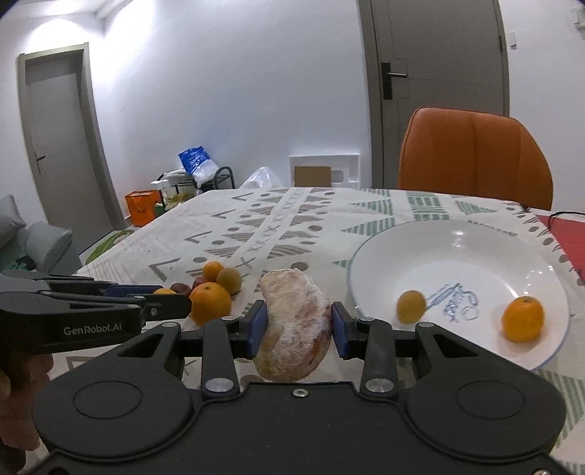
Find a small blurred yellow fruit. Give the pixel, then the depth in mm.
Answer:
(411, 306), 195 mm

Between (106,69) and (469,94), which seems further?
(106,69)

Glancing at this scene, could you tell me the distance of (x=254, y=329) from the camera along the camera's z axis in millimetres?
99

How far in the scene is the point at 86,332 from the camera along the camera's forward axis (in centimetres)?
9.1

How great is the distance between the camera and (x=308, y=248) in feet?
1.034

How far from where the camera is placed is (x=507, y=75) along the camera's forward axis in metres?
1.011

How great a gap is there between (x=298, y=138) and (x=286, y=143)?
0.091m

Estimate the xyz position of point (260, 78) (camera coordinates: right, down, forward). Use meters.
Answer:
(-0.256, -1.050, 1.521)

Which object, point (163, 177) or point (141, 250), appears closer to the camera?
point (141, 250)

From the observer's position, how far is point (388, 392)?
0.175 ft

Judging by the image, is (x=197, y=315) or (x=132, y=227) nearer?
(x=197, y=315)

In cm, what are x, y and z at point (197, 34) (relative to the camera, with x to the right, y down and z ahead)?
(-73.3, -148.1, 143.6)

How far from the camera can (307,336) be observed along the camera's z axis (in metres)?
0.116

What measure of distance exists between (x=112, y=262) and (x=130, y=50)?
95.18 inches

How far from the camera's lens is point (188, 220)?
0.460 m

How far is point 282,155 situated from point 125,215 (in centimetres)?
183.2

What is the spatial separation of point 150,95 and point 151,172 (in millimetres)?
699

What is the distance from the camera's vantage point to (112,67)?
1.704 metres

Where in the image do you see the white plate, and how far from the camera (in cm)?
(475, 241), 25.2 cm
